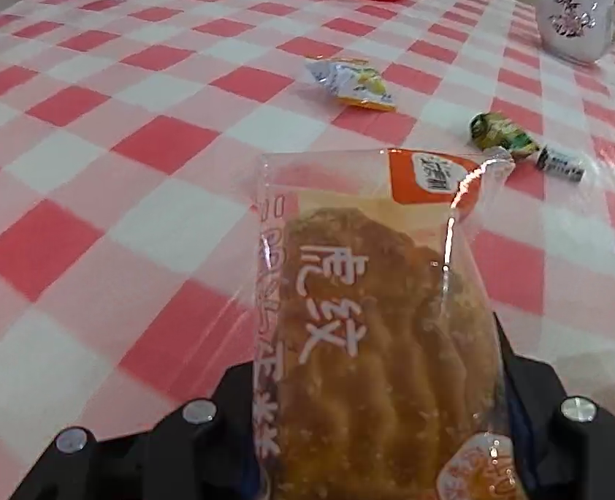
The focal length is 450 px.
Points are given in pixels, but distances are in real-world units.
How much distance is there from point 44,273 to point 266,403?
0.17 metres

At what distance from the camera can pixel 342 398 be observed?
8.3 cm

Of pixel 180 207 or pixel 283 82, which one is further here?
pixel 283 82

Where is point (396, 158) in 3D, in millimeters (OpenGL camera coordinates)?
(23, 24, -113)

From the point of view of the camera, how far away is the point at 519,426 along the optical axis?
2.93 inches

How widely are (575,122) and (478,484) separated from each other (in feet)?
1.47

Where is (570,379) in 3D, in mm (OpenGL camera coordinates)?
(120, -64, -180)

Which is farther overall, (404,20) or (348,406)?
(404,20)

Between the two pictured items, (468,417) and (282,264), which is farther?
(282,264)

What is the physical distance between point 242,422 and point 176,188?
0.19 metres

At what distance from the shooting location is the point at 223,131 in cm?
30.1

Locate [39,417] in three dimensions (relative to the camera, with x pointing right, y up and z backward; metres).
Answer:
(-0.108, -0.066, -0.147)

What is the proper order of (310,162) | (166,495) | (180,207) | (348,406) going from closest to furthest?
(166,495), (348,406), (310,162), (180,207)

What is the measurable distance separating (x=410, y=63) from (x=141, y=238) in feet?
1.15

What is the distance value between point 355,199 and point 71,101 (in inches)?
12.21

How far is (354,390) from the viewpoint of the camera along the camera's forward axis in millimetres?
84

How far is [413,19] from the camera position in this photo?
0.59 metres

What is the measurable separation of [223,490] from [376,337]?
43 mm

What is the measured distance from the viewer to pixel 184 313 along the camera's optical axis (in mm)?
193

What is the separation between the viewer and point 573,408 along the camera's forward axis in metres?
0.07

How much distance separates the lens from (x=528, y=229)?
0.26 m

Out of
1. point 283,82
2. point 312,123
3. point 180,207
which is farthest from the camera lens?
point 283,82

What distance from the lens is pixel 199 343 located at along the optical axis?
0.602 feet
